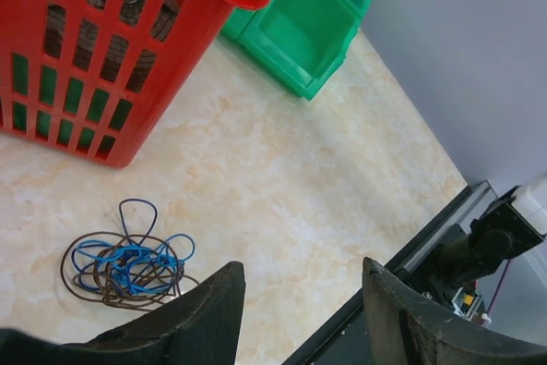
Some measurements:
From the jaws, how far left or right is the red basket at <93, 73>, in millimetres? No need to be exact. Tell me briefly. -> Best guess: 127 millimetres left.
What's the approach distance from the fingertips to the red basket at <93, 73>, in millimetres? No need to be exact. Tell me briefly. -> Looks like 125 millimetres.
